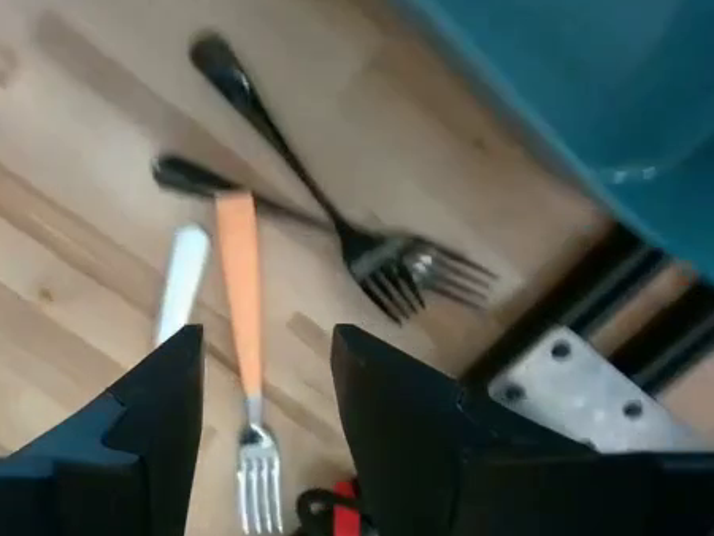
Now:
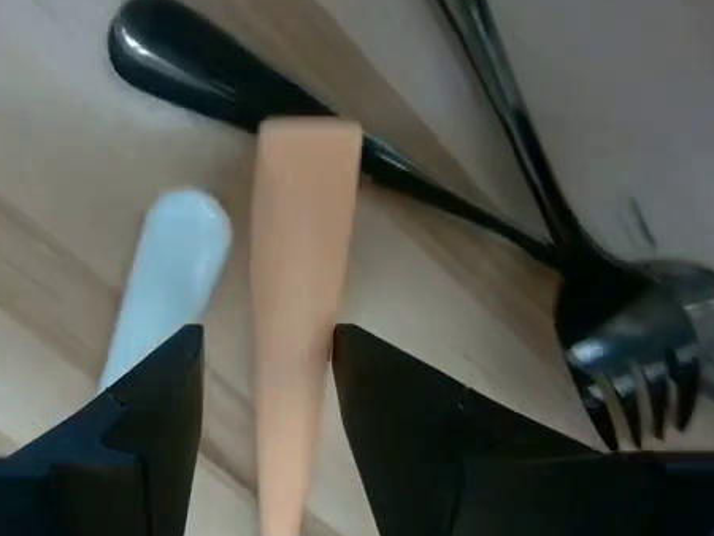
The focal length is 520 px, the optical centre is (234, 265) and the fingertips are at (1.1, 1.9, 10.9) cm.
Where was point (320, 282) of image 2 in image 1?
[249, 264]
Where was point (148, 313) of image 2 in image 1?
[178, 285]
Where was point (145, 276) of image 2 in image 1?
[175, 268]
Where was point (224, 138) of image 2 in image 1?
[202, 202]
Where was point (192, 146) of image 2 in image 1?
[190, 208]
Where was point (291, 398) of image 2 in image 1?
[250, 325]
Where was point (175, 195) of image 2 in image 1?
[185, 229]
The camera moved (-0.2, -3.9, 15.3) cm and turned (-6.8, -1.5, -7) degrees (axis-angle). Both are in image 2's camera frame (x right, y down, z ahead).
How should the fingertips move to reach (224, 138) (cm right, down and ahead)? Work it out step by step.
In image 1: (202, 202)
Lens distortion: small
Without the rotation = (202, 202) rotated by (6.8, 1.5, 7) degrees = (227, 136)
Parallax in x = 227 - 224 = 3 px, too small to triangulate
Depth by eye ≈ 10.5 cm
Right of the camera = (x - centre x) × depth / focal length = (224 - 234) × 10.5 / 520 = -0.2 cm
Down from the camera = (y - centre y) × depth / focal length = (138 - 265) × 10.5 / 520 = -2.6 cm
Offset = (right, down, depth) - fingertips = (-0.2, -2.6, 10.5) - (1.1, 1.9, 10.9) = (-1.3, -4.5, -0.4) cm
Is that point where the fingertips would close? no
